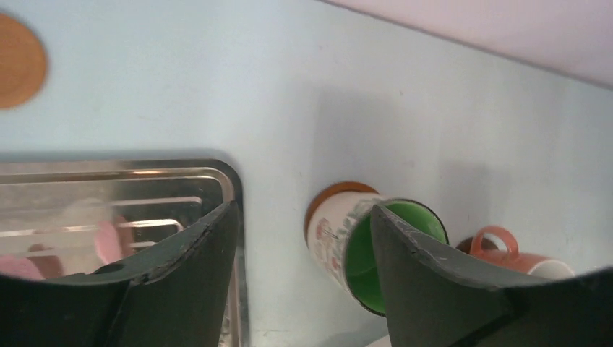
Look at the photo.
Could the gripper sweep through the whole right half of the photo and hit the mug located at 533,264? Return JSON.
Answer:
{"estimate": "yes"}
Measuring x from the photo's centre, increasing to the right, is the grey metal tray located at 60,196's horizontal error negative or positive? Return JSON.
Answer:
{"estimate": "negative"}
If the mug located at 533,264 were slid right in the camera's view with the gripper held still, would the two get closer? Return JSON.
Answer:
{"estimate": "no"}
